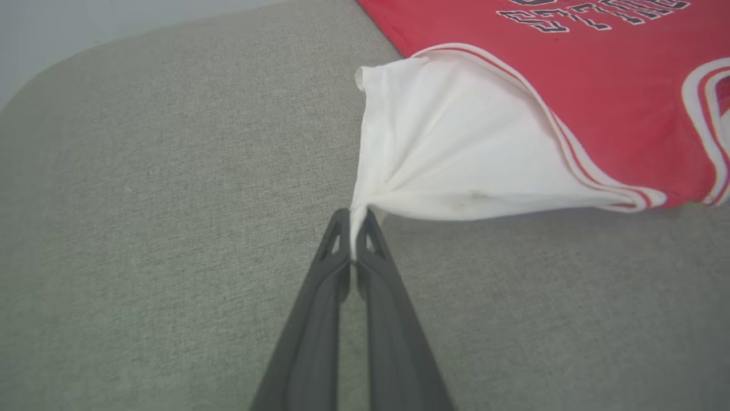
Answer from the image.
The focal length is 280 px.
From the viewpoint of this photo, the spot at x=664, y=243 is 152 millimetres away.
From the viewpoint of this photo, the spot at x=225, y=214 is 166 millimetres away.
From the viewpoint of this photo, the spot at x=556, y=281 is 145 millimetres away.
